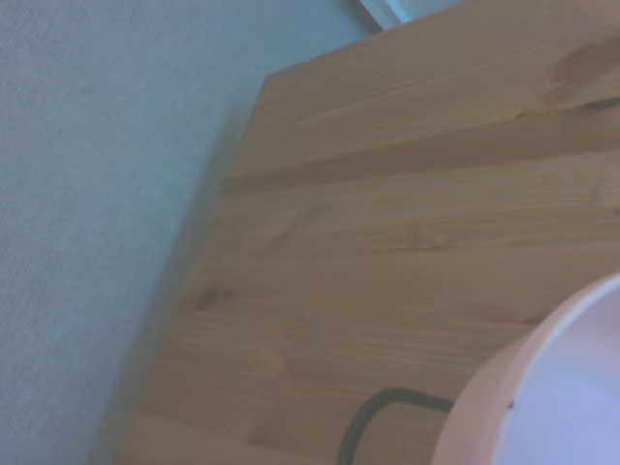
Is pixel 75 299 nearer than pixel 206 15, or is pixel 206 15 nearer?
pixel 75 299

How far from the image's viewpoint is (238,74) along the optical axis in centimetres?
73.2

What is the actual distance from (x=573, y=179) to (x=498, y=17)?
0.165m

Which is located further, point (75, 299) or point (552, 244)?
point (75, 299)

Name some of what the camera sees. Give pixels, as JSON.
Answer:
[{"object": "bowl", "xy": [551, 388]}]

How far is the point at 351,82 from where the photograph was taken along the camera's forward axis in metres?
0.524

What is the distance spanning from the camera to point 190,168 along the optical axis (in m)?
0.673

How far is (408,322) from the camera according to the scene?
356 mm

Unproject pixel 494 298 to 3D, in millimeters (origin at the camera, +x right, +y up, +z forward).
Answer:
(101, -34, 325)

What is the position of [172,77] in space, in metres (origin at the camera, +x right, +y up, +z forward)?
(-0.150, 0.176, 0.663)

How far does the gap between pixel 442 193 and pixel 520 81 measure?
0.291 ft

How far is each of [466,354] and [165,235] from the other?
16.06 inches

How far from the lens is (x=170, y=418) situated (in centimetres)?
46.5

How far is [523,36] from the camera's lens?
40.9 centimetres

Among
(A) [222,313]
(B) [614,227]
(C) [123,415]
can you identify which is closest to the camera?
(B) [614,227]

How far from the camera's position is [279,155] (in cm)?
54.5

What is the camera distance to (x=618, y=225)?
0.299 m

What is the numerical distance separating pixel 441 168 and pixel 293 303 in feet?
0.466
